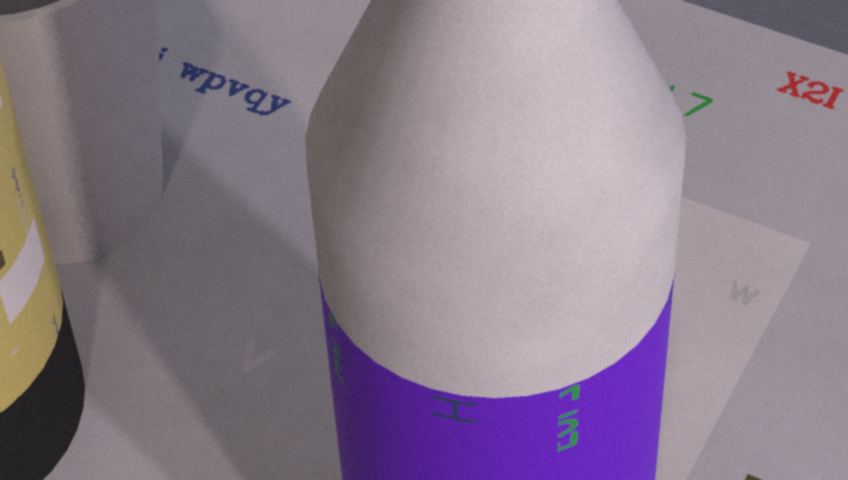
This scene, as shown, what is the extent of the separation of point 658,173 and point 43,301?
0.22 meters

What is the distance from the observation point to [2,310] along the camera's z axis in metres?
0.54

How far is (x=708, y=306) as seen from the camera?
624 mm

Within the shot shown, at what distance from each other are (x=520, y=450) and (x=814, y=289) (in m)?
0.22

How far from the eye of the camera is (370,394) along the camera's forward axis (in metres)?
0.44

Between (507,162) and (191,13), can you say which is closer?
(507,162)

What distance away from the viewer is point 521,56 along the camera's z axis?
0.37 m

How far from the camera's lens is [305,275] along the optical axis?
636 mm

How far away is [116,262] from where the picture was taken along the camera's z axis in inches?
25.28

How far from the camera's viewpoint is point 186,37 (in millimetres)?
704

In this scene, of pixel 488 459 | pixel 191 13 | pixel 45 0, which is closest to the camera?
pixel 488 459

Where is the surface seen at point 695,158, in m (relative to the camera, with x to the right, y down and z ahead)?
(0.086, -0.026, 0.662)

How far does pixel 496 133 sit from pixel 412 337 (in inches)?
2.10

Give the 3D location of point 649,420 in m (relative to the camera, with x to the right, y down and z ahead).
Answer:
(0.050, 0.040, 0.461)

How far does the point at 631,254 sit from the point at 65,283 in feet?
0.92

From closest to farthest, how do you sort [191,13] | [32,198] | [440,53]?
1. [440,53]
2. [32,198]
3. [191,13]

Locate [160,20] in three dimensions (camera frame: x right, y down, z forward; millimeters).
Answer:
(-89, -75, 710)

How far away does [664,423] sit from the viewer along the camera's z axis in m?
0.60

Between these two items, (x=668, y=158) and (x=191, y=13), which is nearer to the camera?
(x=668, y=158)

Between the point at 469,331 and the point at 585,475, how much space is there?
2.46 inches

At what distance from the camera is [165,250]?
64.5 cm

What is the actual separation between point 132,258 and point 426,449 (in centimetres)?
22.4

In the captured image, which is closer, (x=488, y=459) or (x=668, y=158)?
(x=668, y=158)
